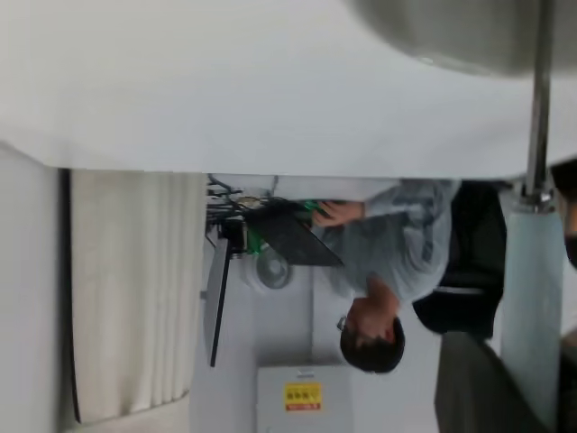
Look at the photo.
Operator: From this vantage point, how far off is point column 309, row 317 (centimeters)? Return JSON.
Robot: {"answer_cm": 342.3}
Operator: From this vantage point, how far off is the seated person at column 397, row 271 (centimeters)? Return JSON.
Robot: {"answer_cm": 185.4}
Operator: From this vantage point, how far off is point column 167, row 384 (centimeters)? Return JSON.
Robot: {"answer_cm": 78.5}
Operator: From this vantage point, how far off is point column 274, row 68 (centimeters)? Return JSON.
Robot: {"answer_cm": 35.1}
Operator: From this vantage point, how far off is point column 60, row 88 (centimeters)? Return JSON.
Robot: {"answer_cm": 38.8}
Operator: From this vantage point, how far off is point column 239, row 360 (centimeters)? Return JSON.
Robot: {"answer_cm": 337.0}
